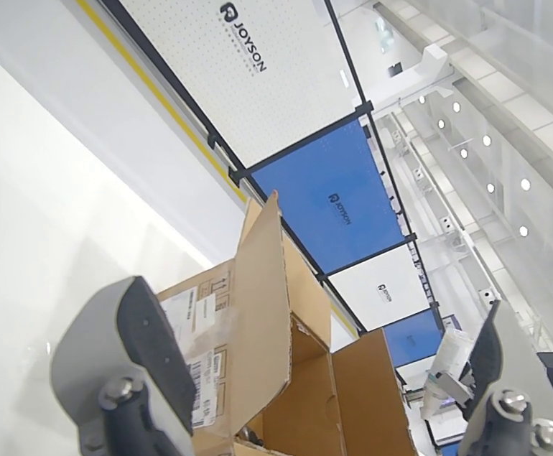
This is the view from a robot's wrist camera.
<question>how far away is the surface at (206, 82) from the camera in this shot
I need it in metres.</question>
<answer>2.489</answer>
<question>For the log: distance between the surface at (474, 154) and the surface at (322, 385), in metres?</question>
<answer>7.856</answer>
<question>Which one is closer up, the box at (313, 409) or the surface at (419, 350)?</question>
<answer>box at (313, 409)</answer>
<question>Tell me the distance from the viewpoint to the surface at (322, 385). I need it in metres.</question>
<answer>0.593</answer>
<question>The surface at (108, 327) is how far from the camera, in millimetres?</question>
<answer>87</answer>
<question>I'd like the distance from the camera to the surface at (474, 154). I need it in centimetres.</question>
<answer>705.6</answer>
